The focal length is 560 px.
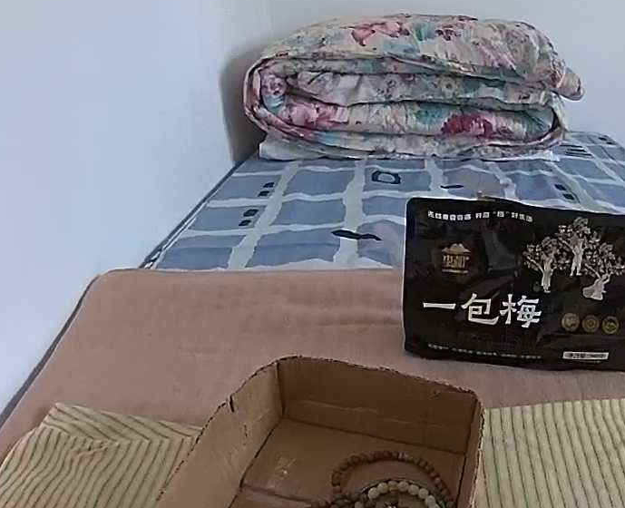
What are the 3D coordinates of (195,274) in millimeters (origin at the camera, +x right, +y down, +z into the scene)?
(-150, 23, 709)

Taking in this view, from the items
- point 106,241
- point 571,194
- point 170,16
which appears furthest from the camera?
point 571,194

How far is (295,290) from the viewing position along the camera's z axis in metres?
0.66

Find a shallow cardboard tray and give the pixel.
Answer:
(451, 506)

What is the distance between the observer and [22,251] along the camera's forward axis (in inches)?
21.63

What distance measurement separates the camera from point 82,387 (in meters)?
0.51

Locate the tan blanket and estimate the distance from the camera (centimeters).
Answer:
[210,334], 58.4 centimeters

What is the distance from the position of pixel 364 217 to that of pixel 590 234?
45.4cm

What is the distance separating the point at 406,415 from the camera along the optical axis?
40.1 cm

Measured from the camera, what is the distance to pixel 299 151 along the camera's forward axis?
4.114 ft

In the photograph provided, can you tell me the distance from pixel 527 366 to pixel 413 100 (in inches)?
32.87

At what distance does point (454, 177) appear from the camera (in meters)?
1.08

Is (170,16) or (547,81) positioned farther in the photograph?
(547,81)

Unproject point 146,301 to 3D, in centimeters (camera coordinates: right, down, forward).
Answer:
(-19.9, 5.1, 64.9)

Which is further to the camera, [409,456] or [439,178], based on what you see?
[439,178]

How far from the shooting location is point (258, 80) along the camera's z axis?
46.34 inches

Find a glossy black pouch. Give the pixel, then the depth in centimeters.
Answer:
(528, 297), 48.9 centimeters

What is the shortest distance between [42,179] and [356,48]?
0.76 metres

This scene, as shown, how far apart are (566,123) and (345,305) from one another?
842mm

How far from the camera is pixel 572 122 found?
5.238 feet
